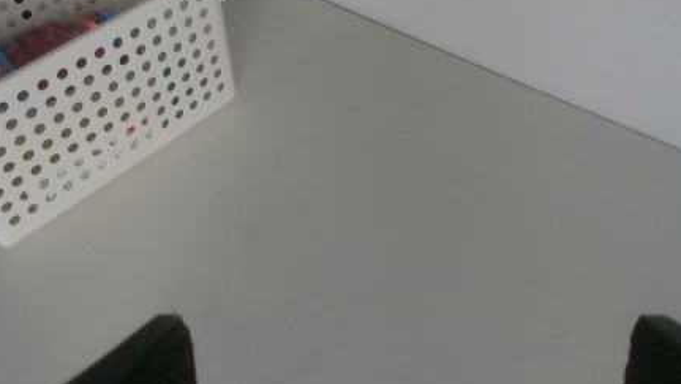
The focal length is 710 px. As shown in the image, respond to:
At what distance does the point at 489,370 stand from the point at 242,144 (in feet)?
0.972

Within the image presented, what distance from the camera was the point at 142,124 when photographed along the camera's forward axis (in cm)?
59.9

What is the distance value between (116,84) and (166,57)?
4.6cm

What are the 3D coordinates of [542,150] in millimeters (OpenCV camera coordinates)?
(174, -35, 607)

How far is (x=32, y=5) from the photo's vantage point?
2.177ft

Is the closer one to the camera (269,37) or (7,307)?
(7,307)

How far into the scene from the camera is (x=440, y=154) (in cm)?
61.5

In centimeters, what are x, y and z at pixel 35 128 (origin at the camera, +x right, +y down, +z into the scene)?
(-21.7, -4.5, 52.1)

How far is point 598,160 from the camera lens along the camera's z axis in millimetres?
593

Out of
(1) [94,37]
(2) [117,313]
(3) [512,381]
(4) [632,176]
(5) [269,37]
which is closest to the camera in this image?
(3) [512,381]

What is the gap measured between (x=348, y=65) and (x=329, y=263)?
236 millimetres

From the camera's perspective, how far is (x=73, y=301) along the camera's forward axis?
1.807ft

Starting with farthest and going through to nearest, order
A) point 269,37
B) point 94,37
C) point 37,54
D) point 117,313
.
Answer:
point 269,37 → point 37,54 → point 117,313 → point 94,37

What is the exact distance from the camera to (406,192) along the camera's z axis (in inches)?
23.26

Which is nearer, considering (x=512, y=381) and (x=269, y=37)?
(x=512, y=381)

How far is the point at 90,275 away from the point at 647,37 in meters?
0.468

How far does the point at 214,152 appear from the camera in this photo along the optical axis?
640mm

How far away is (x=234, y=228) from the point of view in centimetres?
58.2

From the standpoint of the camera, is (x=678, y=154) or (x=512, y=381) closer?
(x=512, y=381)

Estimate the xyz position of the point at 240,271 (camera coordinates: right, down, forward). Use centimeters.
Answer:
(-7.6, 6.0, 55.4)

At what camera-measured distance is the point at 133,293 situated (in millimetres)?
550

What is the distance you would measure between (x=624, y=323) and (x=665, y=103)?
194mm

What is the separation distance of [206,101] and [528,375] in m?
0.362
